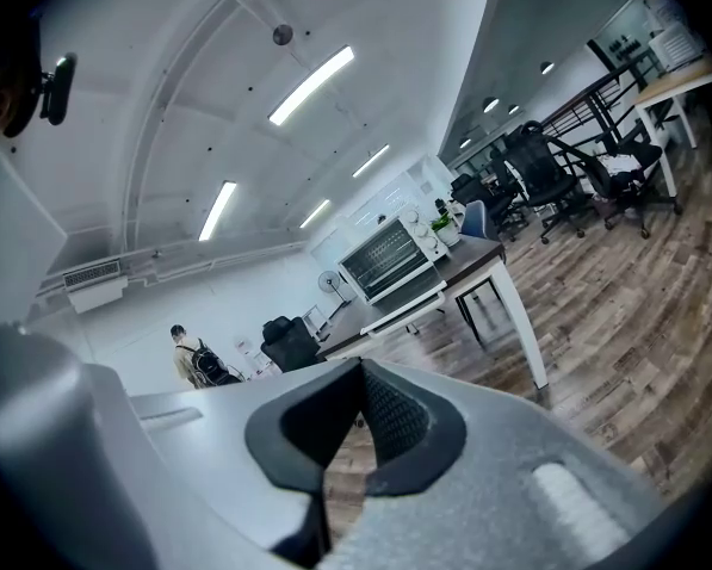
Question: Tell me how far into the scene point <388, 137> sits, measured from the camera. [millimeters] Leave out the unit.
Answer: 3875

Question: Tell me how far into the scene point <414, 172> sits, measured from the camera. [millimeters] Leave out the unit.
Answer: 4156

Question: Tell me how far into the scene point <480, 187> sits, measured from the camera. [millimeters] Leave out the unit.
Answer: 2047

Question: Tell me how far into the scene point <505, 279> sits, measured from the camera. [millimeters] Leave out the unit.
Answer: 436

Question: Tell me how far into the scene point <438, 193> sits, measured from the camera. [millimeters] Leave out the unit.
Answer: 4216

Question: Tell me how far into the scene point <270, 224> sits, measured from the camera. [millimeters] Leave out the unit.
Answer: 4716

